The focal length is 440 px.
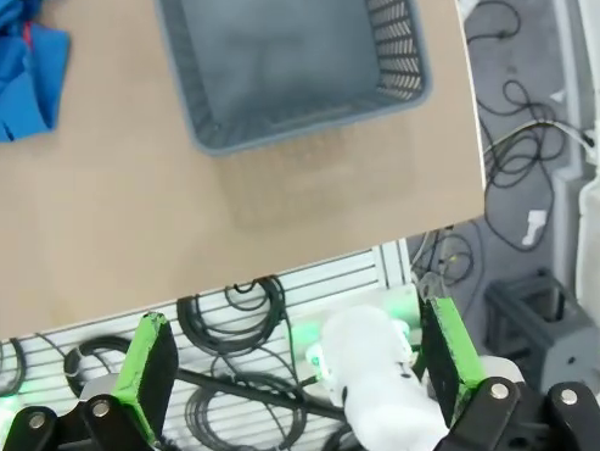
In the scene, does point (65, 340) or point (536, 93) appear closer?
point (65, 340)

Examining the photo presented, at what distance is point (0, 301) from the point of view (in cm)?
52.1

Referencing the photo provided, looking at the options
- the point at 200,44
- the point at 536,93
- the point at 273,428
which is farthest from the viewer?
the point at 536,93

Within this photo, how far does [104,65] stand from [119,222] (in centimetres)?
18.8

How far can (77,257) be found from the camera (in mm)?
516

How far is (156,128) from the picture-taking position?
0.479 meters

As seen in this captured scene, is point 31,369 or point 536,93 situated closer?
point 31,369

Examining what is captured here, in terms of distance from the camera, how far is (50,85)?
0.431 meters

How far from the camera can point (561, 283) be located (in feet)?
5.620

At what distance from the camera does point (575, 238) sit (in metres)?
1.633

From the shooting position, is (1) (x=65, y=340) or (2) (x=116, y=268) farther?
(1) (x=65, y=340)

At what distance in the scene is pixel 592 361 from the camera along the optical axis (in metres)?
1.372

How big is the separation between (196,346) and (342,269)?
287 millimetres

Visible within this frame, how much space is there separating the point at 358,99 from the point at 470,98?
0.156m

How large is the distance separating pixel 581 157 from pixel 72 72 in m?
1.789

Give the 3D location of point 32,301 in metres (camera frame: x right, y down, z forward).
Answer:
(-0.370, 0.105, 0.528)

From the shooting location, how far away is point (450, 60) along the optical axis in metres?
0.490

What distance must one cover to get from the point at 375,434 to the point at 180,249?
1.112ft

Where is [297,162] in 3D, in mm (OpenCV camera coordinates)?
(-3, -73, 512)

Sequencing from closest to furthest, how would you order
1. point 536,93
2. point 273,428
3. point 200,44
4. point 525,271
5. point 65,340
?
point 200,44
point 65,340
point 273,428
point 536,93
point 525,271

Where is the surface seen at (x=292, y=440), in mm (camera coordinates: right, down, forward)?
(-16, 431, 818)

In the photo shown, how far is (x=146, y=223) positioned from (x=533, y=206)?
155.1 centimetres

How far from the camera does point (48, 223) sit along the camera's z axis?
49.7cm
